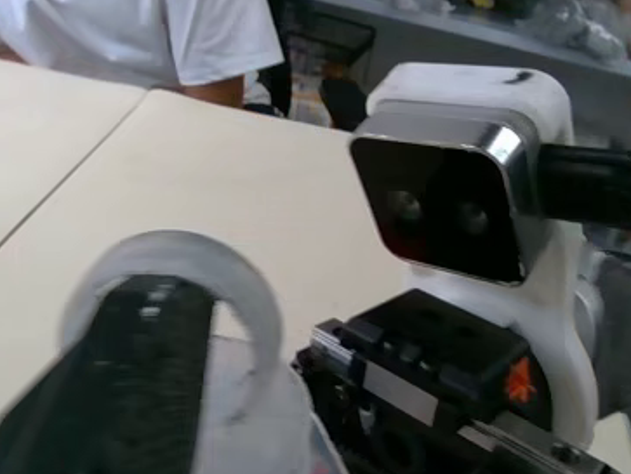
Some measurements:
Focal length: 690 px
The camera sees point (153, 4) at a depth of 88.5 centimetres.
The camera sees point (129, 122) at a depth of 60.8 centimetres.
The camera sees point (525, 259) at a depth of 15.7 centimetres.
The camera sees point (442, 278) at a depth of 18.7 centimetres.
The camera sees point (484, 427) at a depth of 15.1 centimetres.
